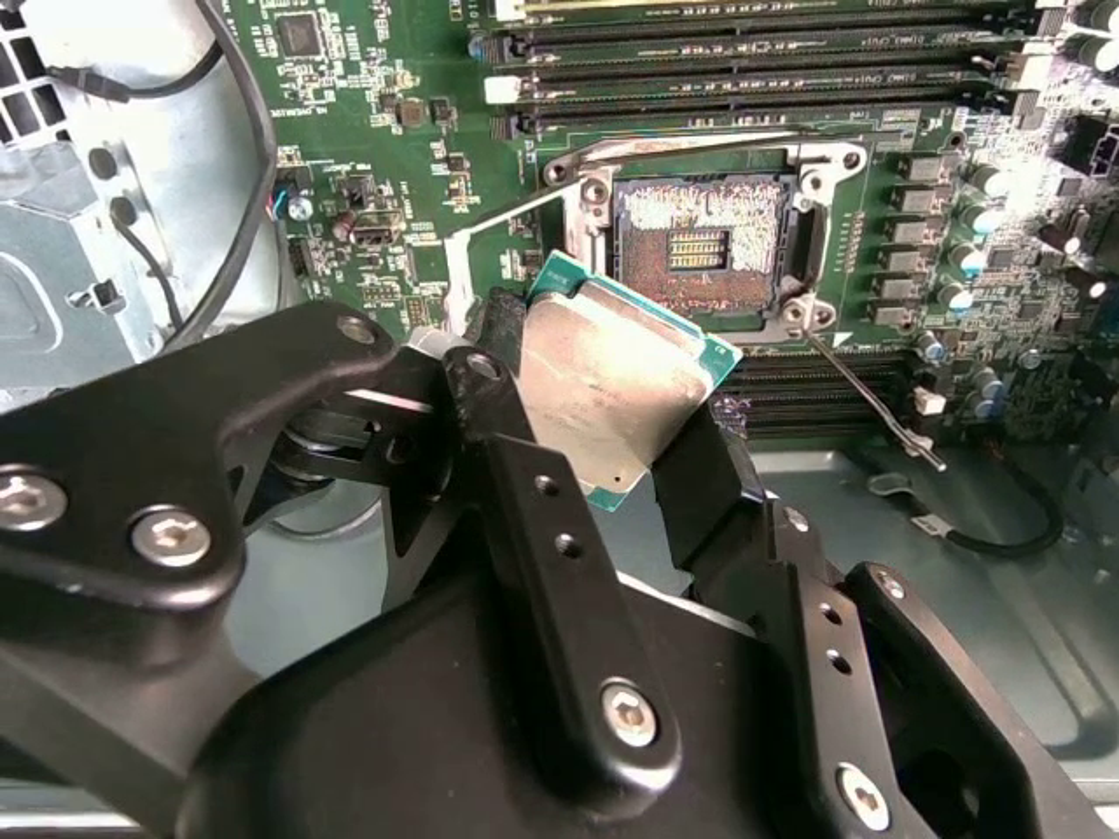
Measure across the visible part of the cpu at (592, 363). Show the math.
Physical size ≈ 4.2 cm
Opposite edges: (526, 308), (674, 433)
Size in the image = sqrt((674 - 526)^2 + (433 - 308)^2) = 194 px
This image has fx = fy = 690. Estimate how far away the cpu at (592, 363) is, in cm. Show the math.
Depth = focal length * physical size / size in the image = 690 * 4.2 / 194 = 14.9 cm
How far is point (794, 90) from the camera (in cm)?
20.6
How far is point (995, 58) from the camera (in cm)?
19.6
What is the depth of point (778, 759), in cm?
7.3
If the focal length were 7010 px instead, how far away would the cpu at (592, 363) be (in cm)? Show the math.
Depth = focal length * physical size / size in the image = 7010 * 4.2 / 194 = 151.8 cm
